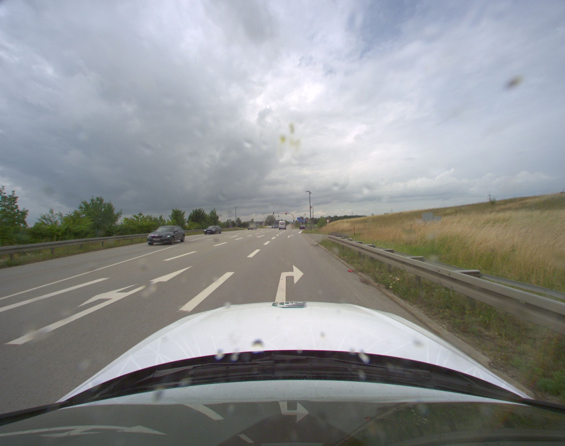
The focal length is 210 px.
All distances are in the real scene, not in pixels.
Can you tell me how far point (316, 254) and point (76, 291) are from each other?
28.7 ft

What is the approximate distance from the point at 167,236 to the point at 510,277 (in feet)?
62.1

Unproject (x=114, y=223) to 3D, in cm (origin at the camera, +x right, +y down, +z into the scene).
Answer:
(-1990, 22, 2451)

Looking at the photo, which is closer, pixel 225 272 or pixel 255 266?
pixel 225 272

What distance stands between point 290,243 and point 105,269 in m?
11.8

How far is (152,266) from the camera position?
8227 mm

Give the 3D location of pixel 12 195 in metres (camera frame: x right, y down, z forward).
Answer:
(-18.98, -1.82, 14.62)

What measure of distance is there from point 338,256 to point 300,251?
10.6 ft

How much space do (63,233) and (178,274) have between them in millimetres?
17702

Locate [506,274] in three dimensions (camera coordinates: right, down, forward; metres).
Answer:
(4.72, 1.12, 4.53)

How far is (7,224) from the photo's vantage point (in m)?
14.5

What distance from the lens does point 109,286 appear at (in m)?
5.45

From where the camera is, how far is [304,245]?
15.4 metres

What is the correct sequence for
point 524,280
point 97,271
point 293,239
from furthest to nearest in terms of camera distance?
point 293,239 → point 97,271 → point 524,280

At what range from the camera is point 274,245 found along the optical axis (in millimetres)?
15694

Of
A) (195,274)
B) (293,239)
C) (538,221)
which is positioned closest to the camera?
(195,274)

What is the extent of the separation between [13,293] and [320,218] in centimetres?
4363

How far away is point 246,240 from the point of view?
2188cm

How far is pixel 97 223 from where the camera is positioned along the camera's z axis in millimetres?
22115

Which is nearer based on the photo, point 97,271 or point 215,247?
point 97,271

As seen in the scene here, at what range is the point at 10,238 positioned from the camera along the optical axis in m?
13.3

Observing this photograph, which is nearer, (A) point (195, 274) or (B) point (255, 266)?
(A) point (195, 274)

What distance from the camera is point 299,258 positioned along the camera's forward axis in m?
9.74
